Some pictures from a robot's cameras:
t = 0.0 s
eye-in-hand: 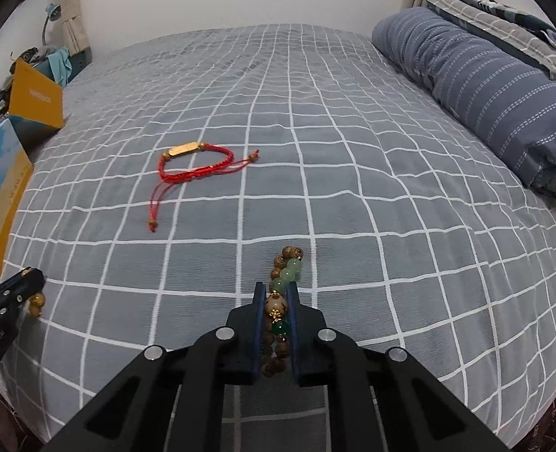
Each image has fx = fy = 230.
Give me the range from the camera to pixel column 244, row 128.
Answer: Its depth is about 9.3in.
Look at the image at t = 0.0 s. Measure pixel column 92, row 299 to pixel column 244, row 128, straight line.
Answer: approx 8.6in
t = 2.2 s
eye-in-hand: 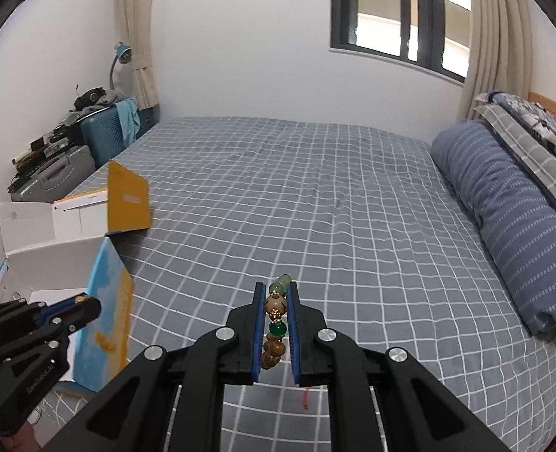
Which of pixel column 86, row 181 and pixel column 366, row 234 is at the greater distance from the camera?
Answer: Probably pixel column 86, row 181.
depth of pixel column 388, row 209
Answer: Pixel column 388, row 209 sits about 23.4in away.
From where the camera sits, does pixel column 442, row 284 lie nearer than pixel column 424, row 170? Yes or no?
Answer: Yes
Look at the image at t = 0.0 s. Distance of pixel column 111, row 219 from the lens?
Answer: Close to 6.2in.
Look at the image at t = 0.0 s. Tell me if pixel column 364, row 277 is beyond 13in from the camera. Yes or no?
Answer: No
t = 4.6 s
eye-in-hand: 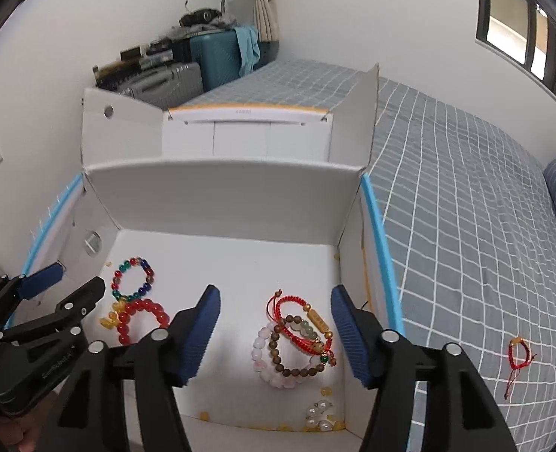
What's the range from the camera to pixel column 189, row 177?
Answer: About 8.8in.
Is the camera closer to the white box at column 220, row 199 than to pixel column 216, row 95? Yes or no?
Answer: Yes
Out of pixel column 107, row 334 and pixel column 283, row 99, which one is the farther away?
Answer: Pixel column 283, row 99 lies farther out.
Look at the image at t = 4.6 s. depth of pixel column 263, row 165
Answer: It's roughly 8.3in from the lens.
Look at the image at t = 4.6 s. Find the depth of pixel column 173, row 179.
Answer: About 8.9in.
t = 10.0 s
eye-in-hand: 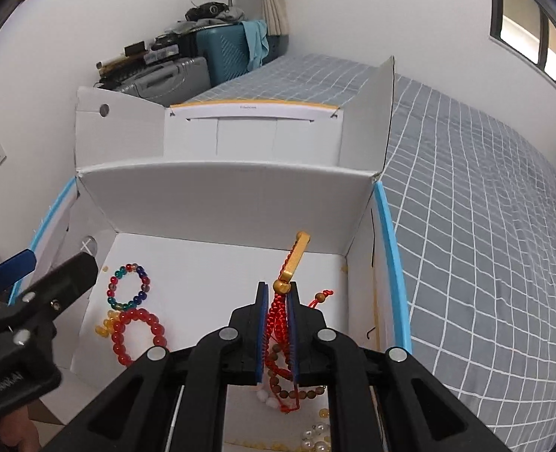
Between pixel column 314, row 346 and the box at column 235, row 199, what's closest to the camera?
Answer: The nearer one is pixel column 314, row 346.
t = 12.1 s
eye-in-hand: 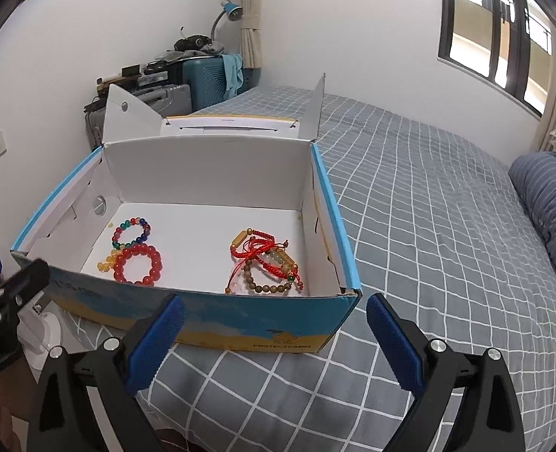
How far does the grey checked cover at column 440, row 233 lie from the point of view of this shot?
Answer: Somewhere near 14.5in.
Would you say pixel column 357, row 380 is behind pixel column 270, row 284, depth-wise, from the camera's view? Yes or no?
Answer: No
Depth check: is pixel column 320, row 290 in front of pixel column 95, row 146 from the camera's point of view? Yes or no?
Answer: Yes
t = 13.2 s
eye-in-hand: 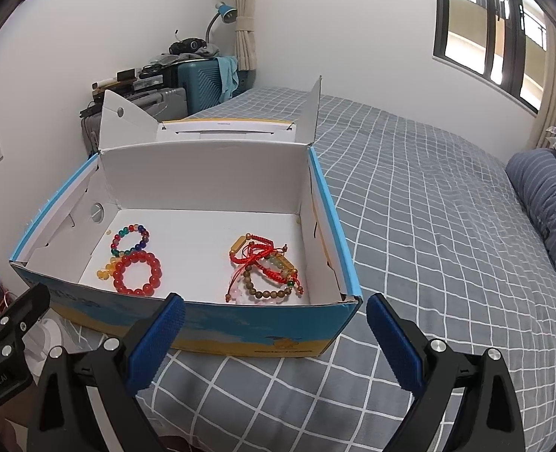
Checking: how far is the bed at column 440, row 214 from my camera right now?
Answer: That's 16.9in.
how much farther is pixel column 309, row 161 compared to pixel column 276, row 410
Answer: Looks like 5.3in.
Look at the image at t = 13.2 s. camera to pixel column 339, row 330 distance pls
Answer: The camera is 6.2in from pixel column 339, row 330.
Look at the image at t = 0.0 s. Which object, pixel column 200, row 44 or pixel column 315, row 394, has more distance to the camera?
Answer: It would be pixel column 200, row 44.
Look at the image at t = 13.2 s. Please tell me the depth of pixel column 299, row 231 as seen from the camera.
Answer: I'd say 13.5in.
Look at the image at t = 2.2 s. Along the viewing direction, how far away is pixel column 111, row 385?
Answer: About 1.6in.
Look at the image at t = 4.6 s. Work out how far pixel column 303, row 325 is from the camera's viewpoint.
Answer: Around 8.5in.
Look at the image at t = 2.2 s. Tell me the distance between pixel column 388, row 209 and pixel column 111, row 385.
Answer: They're about 26.2in apart.
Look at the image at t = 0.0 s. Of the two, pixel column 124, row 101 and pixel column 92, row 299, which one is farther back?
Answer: It would be pixel column 124, row 101.
